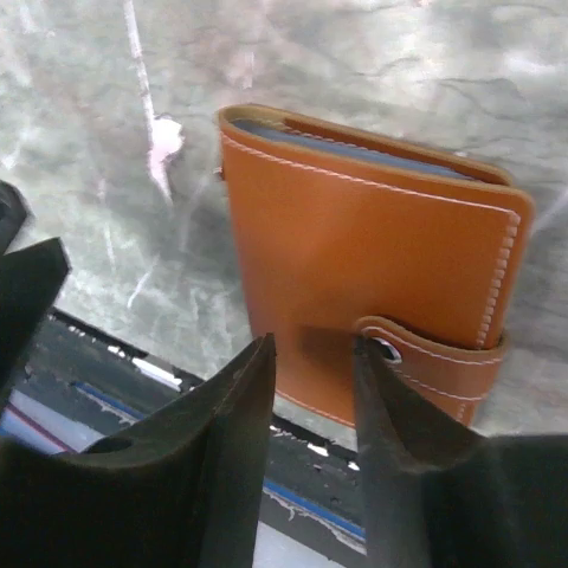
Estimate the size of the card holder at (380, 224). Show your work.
Real size ~ 7.1 cm
Opposite edges: (238, 252), (505, 305)
Size in pixels = sqrt((505 - 238)**2 + (305 - 252)**2) = 272 px
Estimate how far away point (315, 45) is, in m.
0.115
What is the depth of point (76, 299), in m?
0.256
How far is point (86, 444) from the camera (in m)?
0.394
